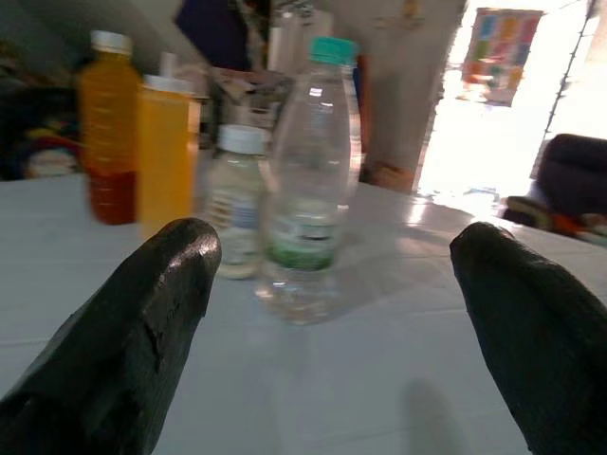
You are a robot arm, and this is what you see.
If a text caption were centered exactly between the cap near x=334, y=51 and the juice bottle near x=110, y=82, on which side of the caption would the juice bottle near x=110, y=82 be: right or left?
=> left
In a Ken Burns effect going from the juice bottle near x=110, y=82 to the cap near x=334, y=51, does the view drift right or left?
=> right
